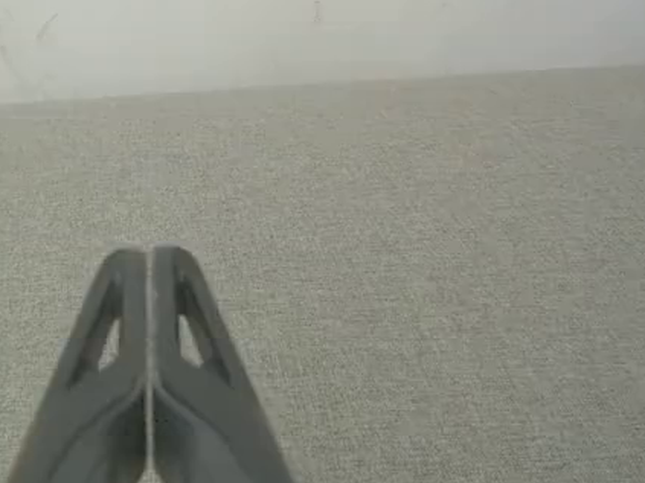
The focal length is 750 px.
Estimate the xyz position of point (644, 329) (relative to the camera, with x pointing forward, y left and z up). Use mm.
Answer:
(317, -119, -32)

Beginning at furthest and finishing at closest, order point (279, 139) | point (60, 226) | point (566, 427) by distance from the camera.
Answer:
point (279, 139) → point (60, 226) → point (566, 427)

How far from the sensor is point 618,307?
32.5 centimetres

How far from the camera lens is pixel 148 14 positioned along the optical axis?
0.589m

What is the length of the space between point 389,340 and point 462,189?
113mm

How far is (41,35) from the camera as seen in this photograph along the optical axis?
581 mm

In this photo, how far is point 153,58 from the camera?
615mm

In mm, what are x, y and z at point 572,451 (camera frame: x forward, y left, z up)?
(274, -79, -68)

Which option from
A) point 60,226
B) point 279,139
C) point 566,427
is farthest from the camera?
point 279,139

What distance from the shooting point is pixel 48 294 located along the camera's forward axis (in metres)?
0.306

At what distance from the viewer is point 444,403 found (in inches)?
11.11

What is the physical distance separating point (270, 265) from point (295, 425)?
80 mm

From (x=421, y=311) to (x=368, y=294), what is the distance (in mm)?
21

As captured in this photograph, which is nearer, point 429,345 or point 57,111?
point 429,345

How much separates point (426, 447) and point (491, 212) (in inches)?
5.40

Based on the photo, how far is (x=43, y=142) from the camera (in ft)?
1.358

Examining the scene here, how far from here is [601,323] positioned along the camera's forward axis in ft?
1.041

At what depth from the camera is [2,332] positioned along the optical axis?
11.40 inches

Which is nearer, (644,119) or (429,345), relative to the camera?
(429,345)

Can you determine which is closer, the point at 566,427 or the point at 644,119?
the point at 566,427

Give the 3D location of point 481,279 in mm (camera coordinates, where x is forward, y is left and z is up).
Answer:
(331, -63, -15)

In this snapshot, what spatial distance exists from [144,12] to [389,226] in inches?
13.34

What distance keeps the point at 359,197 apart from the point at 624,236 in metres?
0.115
